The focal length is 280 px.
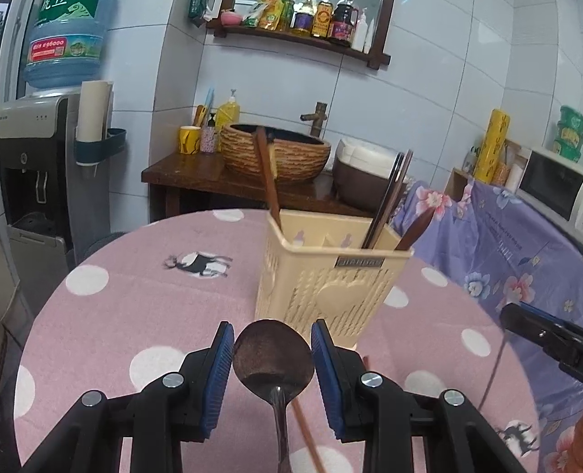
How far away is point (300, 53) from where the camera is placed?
100.1 cm

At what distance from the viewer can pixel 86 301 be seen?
0.936 feet

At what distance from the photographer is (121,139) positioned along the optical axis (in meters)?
0.689

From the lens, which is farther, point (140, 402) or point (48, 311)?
point (48, 311)

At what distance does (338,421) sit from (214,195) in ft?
3.096

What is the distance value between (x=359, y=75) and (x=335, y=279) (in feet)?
3.666

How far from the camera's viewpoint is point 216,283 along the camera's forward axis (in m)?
0.392

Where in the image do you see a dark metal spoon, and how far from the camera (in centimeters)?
[274,361], 10.7 centimeters

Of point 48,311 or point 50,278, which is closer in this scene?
point 48,311

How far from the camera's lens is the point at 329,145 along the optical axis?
89.3 cm

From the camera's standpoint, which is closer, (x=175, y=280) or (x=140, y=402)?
(x=140, y=402)

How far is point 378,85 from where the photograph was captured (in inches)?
41.93

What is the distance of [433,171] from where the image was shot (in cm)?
124.8

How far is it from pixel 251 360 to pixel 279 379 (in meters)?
0.014

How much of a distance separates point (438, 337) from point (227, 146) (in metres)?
0.768

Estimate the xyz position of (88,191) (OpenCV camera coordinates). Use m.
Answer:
(-0.631, -0.156, 0.701)

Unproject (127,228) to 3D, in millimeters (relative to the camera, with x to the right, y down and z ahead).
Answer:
(-610, -40, 914)

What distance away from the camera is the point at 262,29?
87.5 cm
